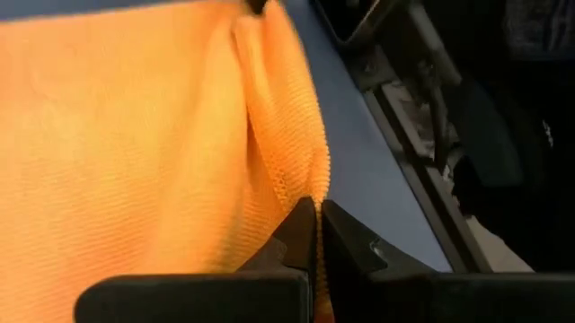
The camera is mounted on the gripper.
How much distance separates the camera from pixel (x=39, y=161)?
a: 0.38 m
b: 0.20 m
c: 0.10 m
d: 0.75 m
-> c
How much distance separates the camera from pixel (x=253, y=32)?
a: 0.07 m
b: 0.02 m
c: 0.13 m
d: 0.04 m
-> c
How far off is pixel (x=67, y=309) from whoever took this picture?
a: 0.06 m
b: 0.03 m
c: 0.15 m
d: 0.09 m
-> d
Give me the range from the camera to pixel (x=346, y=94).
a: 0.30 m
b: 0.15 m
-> b
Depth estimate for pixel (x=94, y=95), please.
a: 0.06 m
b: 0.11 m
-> b
